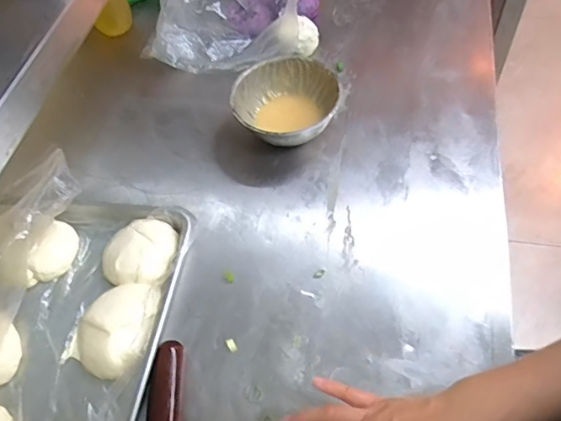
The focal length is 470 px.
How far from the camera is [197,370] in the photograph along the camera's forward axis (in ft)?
1.83

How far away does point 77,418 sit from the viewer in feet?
1.72

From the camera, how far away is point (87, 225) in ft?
2.25

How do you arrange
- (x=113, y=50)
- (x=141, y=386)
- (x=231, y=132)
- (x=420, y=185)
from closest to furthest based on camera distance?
(x=141, y=386), (x=420, y=185), (x=231, y=132), (x=113, y=50)

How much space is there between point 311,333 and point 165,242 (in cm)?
22.8

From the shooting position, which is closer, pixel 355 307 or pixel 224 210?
pixel 355 307

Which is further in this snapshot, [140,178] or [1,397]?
[140,178]

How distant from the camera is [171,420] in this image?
52.8cm

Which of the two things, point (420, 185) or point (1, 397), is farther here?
point (420, 185)

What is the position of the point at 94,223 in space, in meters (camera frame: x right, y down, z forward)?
(-0.270, 0.019, 0.682)

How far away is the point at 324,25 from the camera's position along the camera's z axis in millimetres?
906

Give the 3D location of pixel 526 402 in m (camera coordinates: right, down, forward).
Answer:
(0.190, 0.148, 0.362)

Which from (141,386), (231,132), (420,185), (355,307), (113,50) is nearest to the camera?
(141,386)

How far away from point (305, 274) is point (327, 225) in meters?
0.08

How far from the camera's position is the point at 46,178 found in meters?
0.60

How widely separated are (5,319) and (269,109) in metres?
0.48

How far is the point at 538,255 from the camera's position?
4.901 ft

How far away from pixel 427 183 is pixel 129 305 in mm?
440

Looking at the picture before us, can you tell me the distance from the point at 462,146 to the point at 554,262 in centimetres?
99.8

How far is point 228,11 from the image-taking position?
910mm

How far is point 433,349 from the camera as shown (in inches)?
21.68

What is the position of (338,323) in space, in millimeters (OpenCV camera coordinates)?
(71, 140, 579)

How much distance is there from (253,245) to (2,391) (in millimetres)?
357
